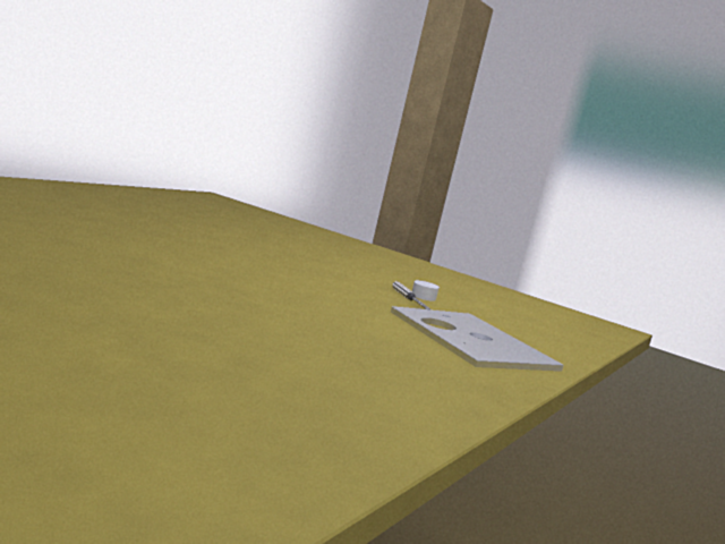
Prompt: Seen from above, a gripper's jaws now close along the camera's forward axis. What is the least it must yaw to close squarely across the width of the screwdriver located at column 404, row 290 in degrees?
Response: 71°

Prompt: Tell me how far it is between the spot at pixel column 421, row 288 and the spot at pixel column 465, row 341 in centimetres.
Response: 26.2 cm

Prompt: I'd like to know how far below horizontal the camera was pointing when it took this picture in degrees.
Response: 11°

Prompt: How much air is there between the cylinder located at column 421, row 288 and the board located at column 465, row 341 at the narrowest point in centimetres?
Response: 9.3 cm

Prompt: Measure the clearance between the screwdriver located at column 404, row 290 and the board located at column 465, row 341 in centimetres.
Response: 0.6 cm

